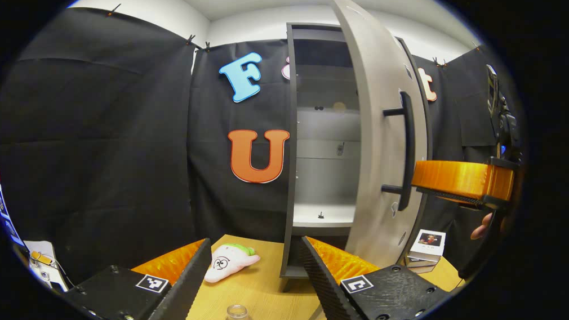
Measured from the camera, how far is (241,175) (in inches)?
34.23

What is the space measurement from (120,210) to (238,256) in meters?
0.600

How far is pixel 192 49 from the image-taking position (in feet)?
2.701

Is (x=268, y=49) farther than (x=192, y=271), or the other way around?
(x=268, y=49)

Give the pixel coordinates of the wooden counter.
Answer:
(285, 301)

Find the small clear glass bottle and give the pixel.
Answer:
(238, 319)

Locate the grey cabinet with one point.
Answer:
[290, 143]

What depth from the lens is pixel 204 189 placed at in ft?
2.974

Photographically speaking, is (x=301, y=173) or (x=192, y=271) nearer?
(x=192, y=271)

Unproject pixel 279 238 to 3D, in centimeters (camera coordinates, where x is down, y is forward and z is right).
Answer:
(46.1, 85.4, -1.4)

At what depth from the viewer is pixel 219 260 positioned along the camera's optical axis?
0.505m

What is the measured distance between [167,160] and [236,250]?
1.932 feet

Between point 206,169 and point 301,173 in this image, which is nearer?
point 301,173

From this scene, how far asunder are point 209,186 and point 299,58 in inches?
32.04

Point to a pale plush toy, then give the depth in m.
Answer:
[229,262], 0.504 m

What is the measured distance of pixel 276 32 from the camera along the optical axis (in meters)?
0.892

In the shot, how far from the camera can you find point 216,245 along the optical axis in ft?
2.419

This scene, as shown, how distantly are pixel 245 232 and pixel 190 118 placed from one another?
0.783 m

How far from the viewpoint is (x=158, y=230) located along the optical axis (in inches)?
27.16

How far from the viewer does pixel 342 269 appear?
3.57 inches

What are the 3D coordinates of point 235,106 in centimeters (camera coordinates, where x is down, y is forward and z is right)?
(-32.6, 90.0, -25.7)

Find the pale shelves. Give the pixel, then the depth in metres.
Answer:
[324, 215], 0.441 metres
